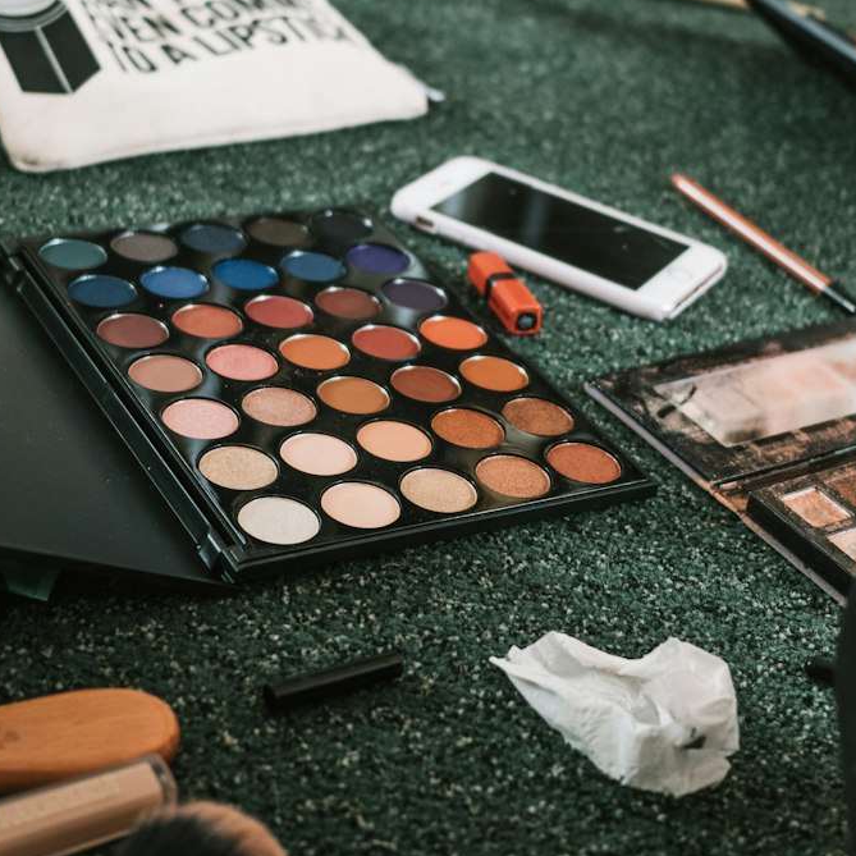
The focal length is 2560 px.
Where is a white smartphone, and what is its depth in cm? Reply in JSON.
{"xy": [563, 237], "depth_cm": 100.1}
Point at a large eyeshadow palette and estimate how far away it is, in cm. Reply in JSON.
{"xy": [307, 388], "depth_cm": 86.5}
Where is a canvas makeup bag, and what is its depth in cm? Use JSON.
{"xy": [127, 15], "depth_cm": 105.6}
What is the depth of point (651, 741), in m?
0.766
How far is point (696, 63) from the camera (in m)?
1.220
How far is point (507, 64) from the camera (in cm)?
117.8
